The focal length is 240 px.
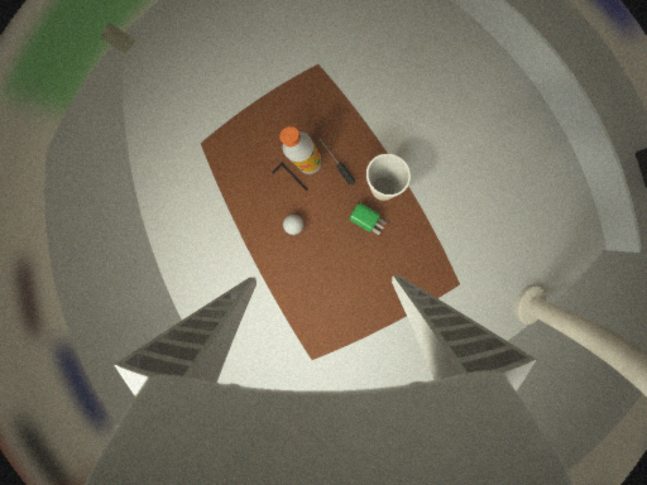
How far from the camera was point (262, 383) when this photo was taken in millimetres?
512

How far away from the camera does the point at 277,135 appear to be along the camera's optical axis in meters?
0.486

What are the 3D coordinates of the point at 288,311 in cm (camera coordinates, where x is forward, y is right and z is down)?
(49.2, -7.4, 14.7)

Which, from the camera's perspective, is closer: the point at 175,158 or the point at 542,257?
the point at 542,257

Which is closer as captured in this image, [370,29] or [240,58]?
[370,29]

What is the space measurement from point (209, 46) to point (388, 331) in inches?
38.00

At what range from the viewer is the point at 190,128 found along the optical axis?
0.532 meters

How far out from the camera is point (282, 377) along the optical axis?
0.501 m

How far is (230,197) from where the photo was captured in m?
0.509

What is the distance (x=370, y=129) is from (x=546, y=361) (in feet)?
6.500

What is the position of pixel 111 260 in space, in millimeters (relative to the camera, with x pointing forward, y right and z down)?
(1665, -2047, 177)

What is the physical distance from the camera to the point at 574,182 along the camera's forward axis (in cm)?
35.8

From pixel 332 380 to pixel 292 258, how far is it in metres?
0.295

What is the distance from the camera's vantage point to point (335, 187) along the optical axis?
1.534ft

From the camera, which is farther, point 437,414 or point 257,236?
point 257,236

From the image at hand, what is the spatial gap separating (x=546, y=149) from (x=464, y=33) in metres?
0.383

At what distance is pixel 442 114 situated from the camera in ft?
1.388
